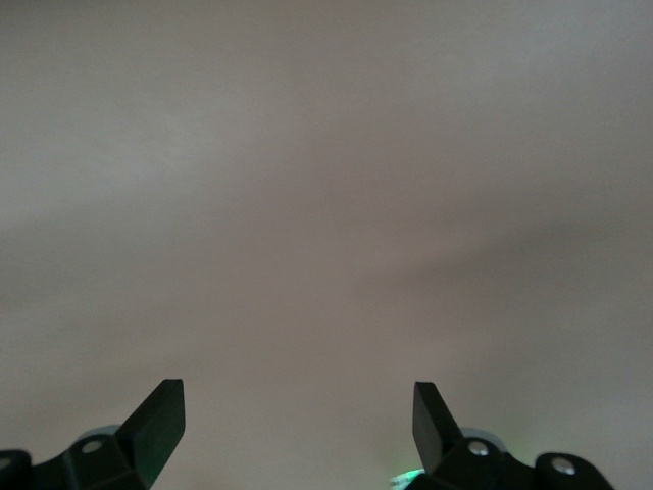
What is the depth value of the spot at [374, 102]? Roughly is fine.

About 53 centimeters

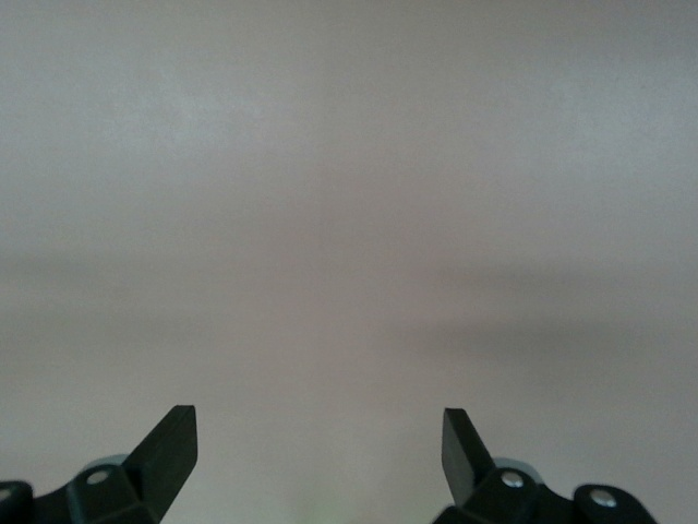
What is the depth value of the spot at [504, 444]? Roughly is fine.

About 60 centimeters

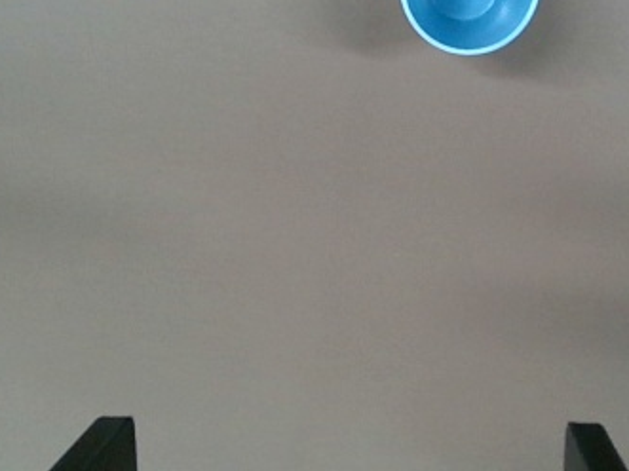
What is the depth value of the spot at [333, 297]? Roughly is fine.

About 57 centimeters

